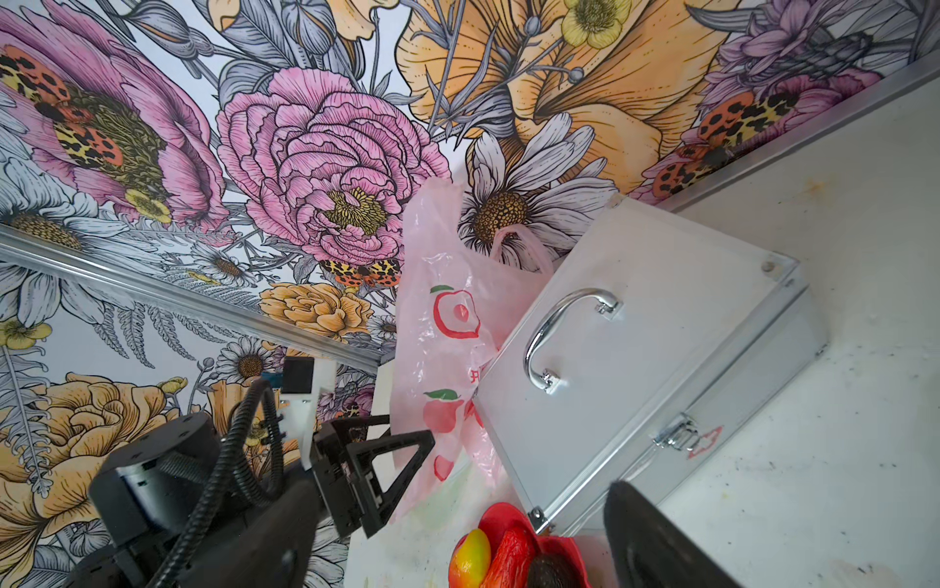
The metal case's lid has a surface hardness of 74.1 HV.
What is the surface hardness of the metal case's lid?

74.1 HV

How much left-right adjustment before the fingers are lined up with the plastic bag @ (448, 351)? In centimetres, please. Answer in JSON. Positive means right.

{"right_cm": -1.8}

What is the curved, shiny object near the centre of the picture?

It is the metal handle of a silvery case.

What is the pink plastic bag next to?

The pink plastic bag is next to the silvery metal case.

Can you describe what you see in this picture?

A silvery metal case with a handle sits on a pale surface beside a pink plastic bag and a red container of colourful items, with a black robot gripper at the left and floral-patterned panels behind.

